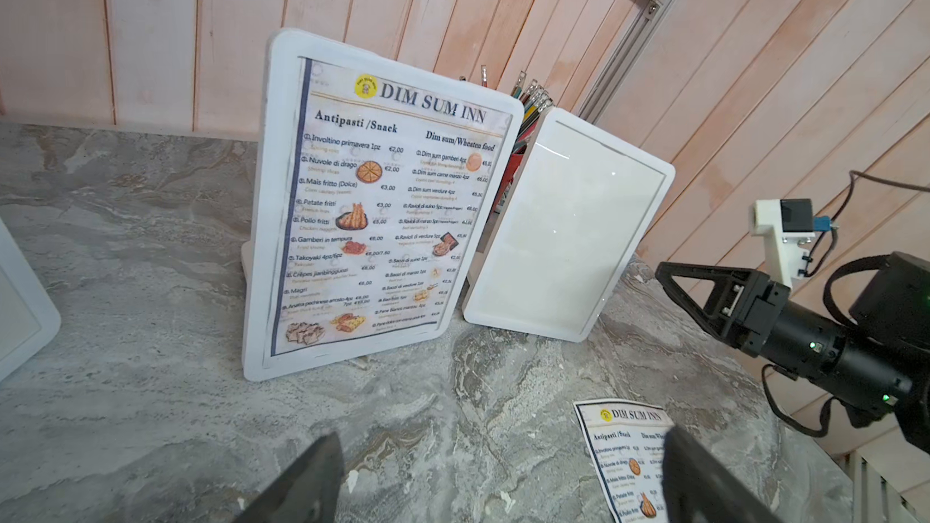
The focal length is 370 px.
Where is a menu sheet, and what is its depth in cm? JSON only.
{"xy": [397, 149], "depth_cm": 23.8}
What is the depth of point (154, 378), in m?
0.240
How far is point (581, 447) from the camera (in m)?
0.356
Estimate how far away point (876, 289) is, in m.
0.300
